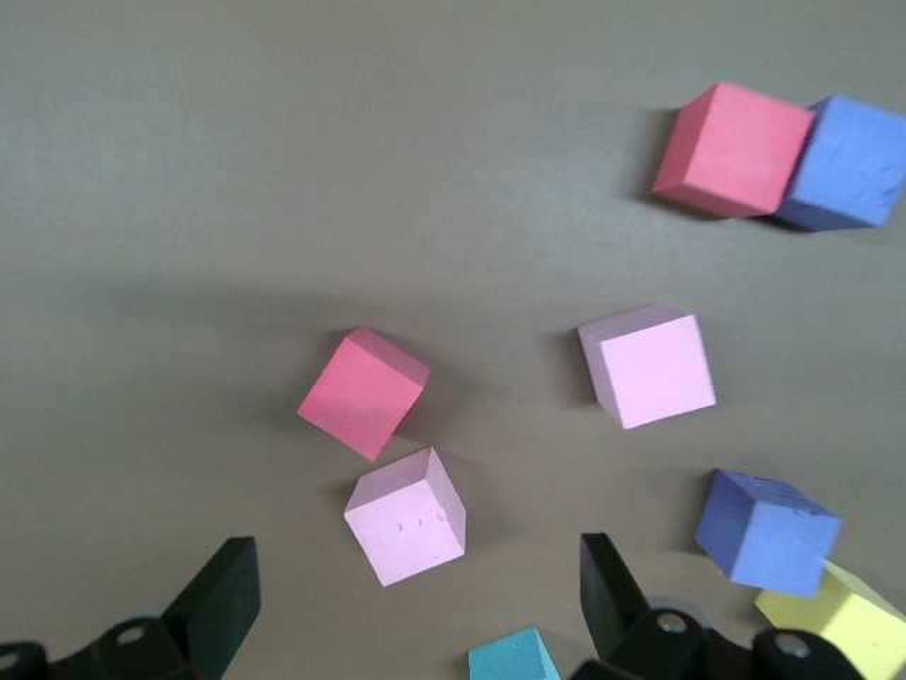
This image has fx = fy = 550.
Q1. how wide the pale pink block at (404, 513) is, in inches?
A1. Probably around 3.1 in.

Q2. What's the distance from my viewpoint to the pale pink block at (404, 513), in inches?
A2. 14.1 in.

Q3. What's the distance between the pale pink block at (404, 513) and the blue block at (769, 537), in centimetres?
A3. About 24.0 cm apart.

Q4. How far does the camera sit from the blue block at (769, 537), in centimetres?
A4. Estimated at 35.6 cm.

